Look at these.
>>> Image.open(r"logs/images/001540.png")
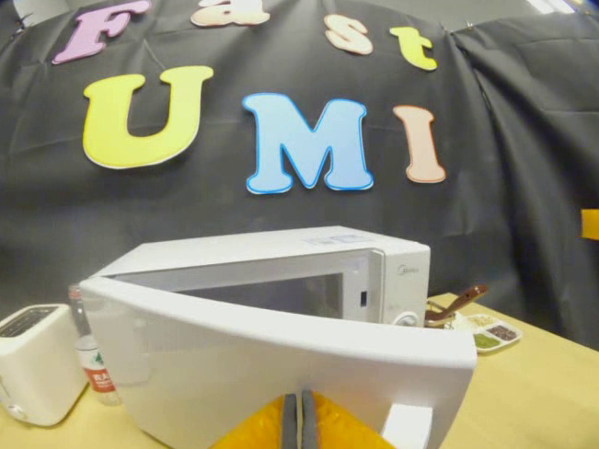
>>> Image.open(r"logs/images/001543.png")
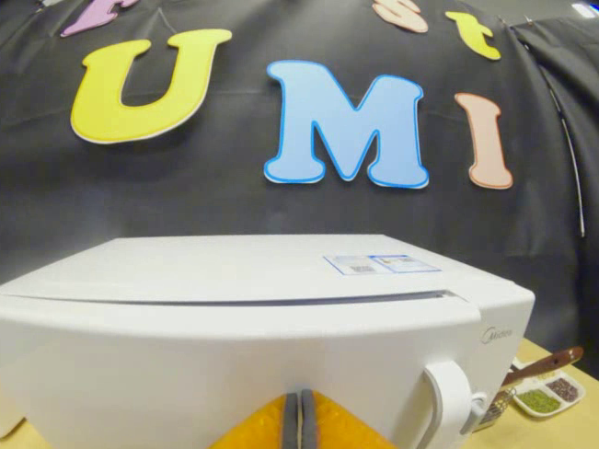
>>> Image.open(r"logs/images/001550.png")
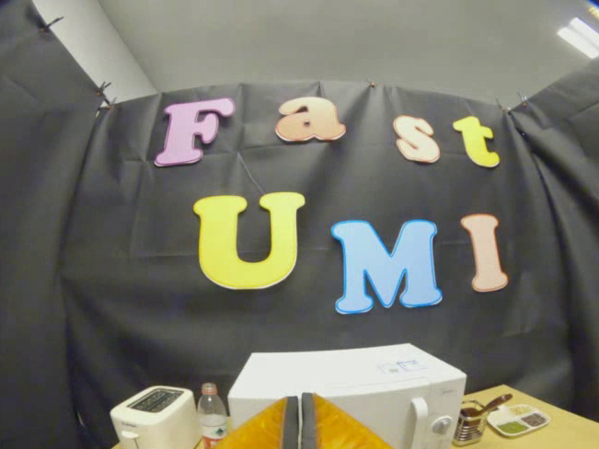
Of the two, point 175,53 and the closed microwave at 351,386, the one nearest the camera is the closed microwave at 351,386.
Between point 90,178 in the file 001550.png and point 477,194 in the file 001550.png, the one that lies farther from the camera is point 477,194 in the file 001550.png.
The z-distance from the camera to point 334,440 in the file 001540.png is 0.085 m.
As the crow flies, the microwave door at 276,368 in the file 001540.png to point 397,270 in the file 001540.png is 0.270 m.
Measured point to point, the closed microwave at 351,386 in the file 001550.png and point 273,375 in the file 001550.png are 0.169 m apart.
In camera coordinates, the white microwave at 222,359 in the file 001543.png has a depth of 0.124 m.
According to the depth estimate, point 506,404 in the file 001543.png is 0.260 m from the camera.
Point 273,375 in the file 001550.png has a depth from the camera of 0.522 m.
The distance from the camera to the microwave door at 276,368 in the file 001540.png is 0.142 m.
